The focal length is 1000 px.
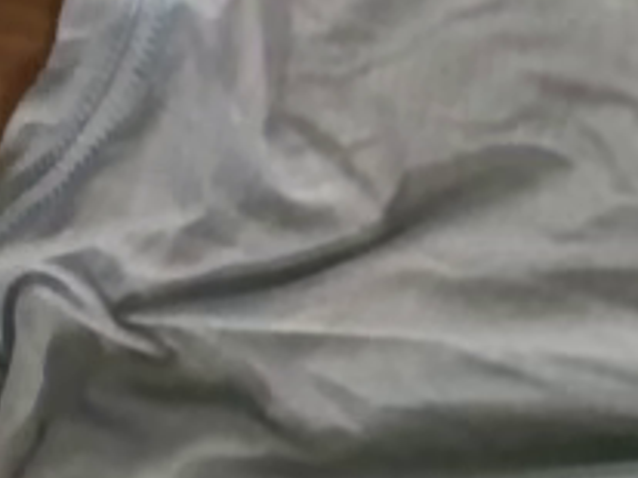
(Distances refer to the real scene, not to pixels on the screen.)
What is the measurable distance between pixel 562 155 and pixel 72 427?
0.133 meters

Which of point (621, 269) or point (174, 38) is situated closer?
point (174, 38)

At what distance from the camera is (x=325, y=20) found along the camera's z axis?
22.5cm

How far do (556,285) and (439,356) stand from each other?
3.3cm

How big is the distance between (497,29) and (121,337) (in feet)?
0.371

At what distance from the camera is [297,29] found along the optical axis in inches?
8.84

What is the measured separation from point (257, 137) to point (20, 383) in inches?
3.21

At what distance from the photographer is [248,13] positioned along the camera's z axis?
0.222 meters

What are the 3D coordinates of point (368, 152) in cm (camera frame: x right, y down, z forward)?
(1.1, -2.0, 23.3)

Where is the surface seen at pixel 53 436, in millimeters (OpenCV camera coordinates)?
(-63, 47, 239)

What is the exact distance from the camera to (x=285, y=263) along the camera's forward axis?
23.7 centimetres

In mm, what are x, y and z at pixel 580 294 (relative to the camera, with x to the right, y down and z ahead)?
(63, 13, 246)

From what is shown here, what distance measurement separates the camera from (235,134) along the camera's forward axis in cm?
22.8

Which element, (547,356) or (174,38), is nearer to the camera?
(174,38)

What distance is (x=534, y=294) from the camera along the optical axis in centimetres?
24.5

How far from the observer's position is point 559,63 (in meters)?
0.232

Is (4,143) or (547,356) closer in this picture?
(4,143)

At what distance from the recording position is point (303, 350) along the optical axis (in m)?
0.242

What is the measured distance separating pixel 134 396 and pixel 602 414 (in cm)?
11.5

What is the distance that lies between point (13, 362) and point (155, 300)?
0.121 feet

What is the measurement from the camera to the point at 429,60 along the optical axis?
22.9 cm
